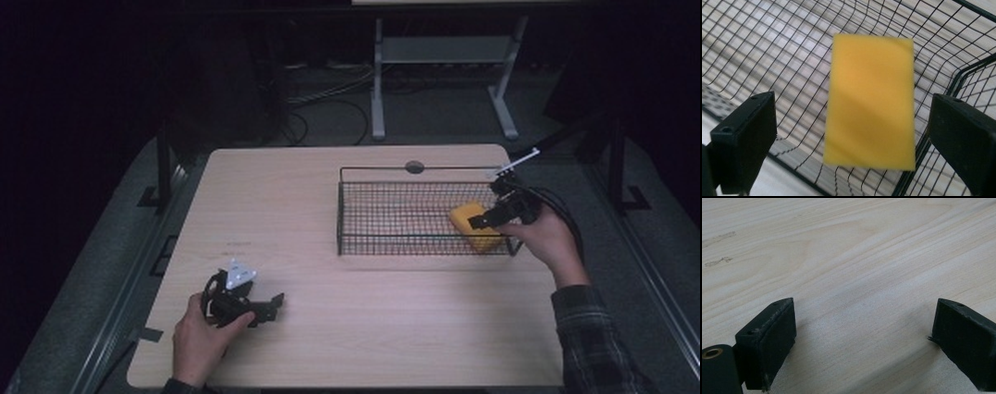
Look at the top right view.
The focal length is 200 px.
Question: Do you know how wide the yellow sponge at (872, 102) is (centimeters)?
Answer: 6.4 centimeters

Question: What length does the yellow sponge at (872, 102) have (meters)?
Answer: 0.102 meters

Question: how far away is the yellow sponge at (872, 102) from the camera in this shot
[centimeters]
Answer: 15.3 centimeters

